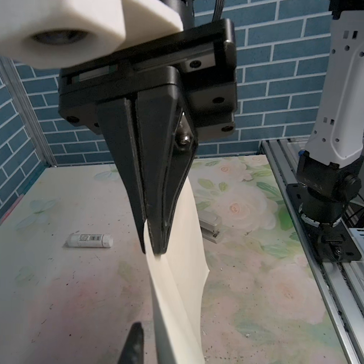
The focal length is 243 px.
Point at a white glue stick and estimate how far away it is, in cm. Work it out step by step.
Position in the image: (90, 240)
Edge pixels: (67, 240), (113, 241)
Span in the image = sqrt((113 - 67)^2 + (241 - 240)^2) = 46 px
Actual span: about 10.5 cm
Depth = focal length * actual span / span in the image = 243 * 10.5 / 46 = 55.5 cm
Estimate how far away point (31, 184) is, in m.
0.792
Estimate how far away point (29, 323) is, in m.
0.431
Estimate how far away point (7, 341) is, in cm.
41.3
